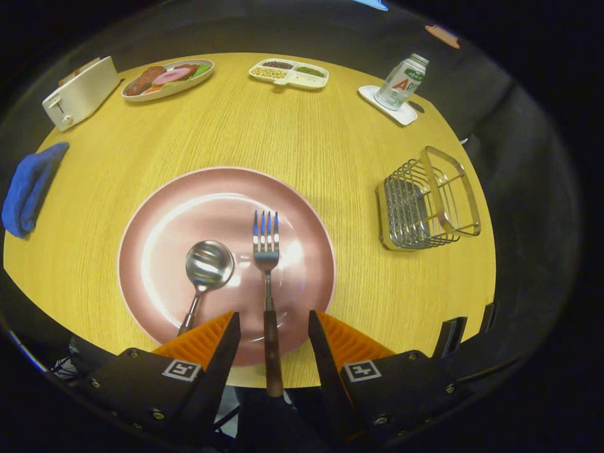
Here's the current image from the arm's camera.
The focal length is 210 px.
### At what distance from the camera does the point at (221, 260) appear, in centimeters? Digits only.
16.9

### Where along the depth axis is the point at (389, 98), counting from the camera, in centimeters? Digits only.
35.1

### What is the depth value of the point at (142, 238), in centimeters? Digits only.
15.4

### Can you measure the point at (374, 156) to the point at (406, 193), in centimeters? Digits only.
11.5

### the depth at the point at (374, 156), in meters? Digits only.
0.292

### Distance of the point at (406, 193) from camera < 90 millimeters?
No

